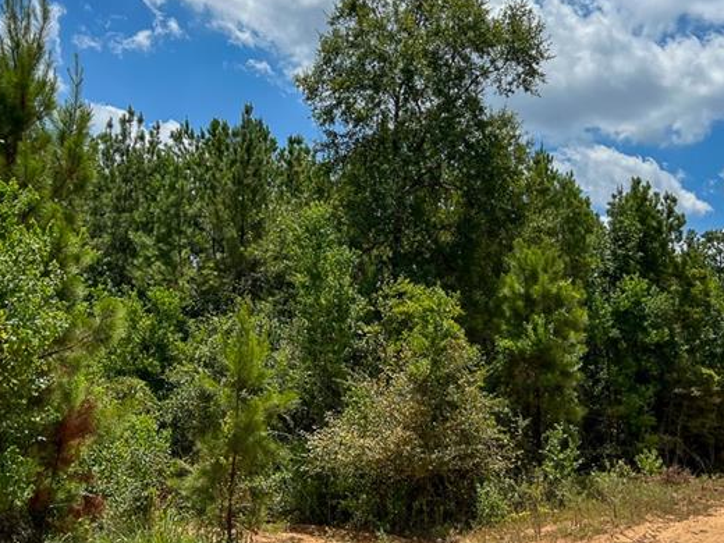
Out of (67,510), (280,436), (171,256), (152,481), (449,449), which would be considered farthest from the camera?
(171,256)

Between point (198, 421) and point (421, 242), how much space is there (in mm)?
12127

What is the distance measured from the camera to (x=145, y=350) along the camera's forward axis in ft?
78.3

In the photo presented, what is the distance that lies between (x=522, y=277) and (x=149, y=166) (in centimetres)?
2276

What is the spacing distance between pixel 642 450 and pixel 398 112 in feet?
42.7

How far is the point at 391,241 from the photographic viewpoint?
24.3 metres

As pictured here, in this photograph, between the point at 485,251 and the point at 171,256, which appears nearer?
the point at 485,251

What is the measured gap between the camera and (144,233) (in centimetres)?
3161

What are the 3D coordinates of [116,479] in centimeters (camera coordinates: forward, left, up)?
(1103, 334, -281)

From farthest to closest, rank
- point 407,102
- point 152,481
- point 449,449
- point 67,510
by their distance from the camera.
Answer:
point 407,102, point 449,449, point 152,481, point 67,510

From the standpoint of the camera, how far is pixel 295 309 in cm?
1987

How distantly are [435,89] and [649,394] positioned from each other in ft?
38.9

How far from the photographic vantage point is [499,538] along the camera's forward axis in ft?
45.5

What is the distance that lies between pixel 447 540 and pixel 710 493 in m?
10.9

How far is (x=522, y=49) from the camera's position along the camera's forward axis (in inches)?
958

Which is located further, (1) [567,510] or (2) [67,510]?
(1) [567,510]

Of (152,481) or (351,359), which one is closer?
(152,481)

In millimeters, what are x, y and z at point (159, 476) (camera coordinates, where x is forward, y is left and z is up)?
(12518, 3124, -3157)

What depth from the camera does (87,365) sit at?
10.0m

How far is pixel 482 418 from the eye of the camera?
1553 centimetres

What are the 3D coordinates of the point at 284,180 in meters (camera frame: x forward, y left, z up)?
(33.23, 3.23, 3.87)

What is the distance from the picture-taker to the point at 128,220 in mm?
33214

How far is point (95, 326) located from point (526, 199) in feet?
60.6
